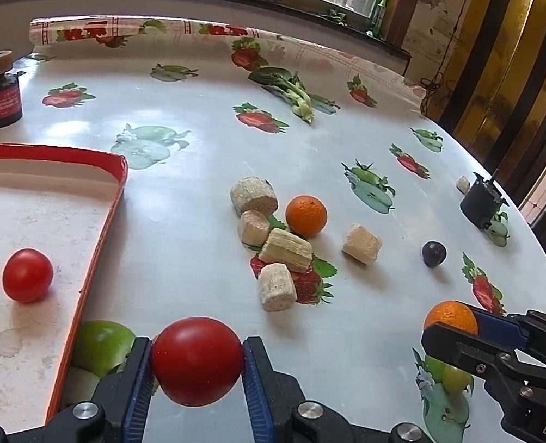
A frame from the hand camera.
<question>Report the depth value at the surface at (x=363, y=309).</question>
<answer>About 25.8 centimetres from the camera.</answer>
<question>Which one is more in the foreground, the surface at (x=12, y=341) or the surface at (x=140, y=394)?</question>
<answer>Going with the surface at (x=140, y=394).</answer>
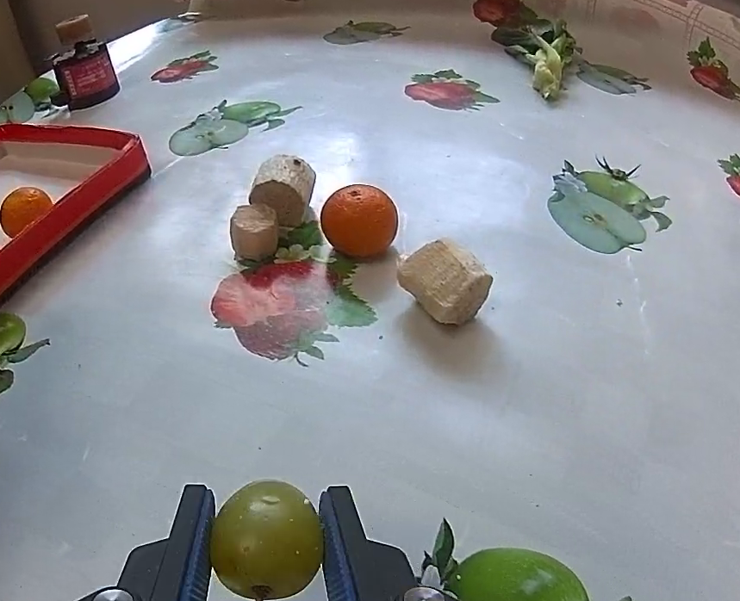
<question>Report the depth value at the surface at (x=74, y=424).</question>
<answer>About 18.7 centimetres from the camera.</answer>
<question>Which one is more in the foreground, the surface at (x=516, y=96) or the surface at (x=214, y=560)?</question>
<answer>Going with the surface at (x=214, y=560).</answer>
